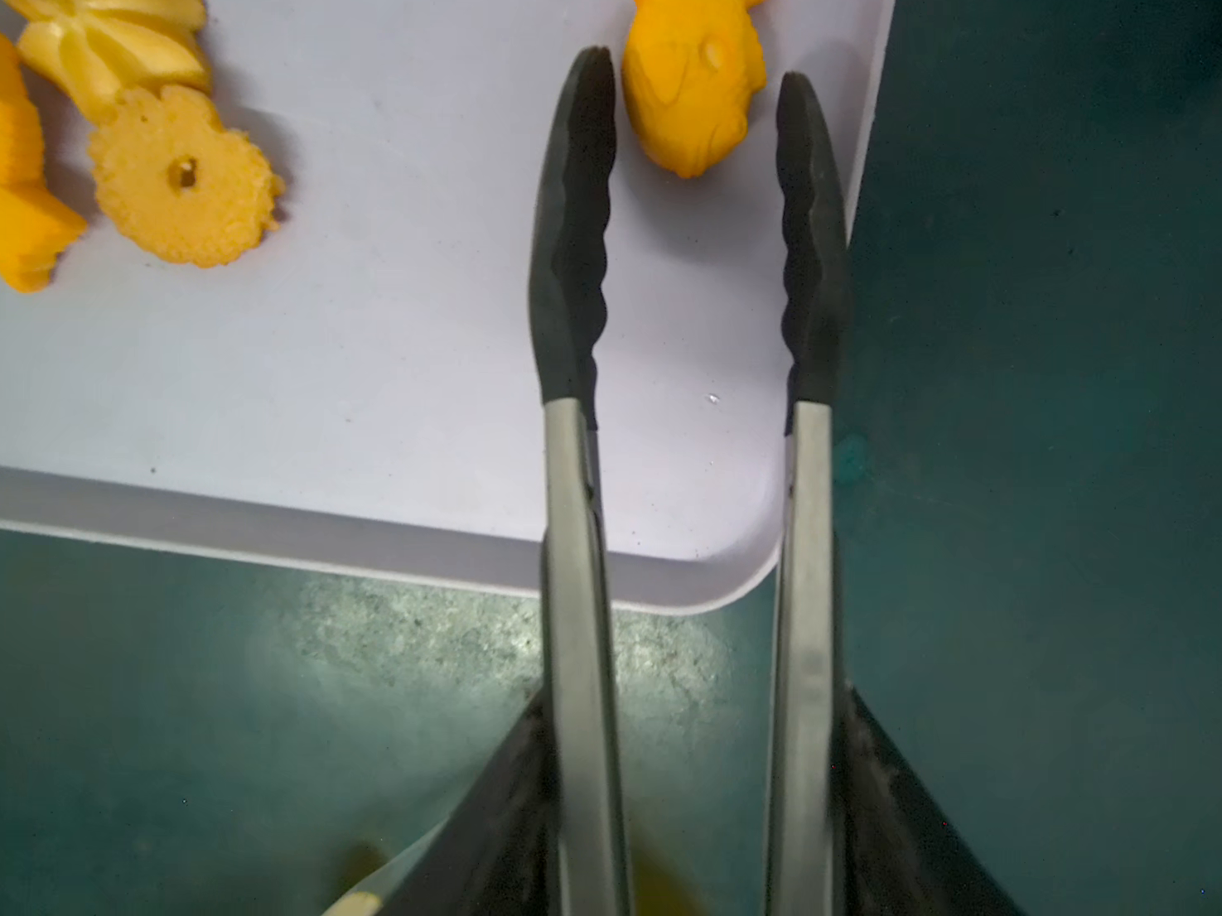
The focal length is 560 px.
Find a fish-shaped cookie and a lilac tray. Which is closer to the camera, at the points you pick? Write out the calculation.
Fish-shaped cookie: at (692, 69), depth ~ 13.8 cm
Lilac tray: at (389, 368), depth ~ 16.5 cm
Compare the depths: 13.8 < 16.5
Closer: fish-shaped cookie
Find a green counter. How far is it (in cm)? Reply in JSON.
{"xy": [1164, 437], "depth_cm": 18.0}
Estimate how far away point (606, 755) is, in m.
0.077
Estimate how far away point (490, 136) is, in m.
0.156
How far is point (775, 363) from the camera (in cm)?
16.9
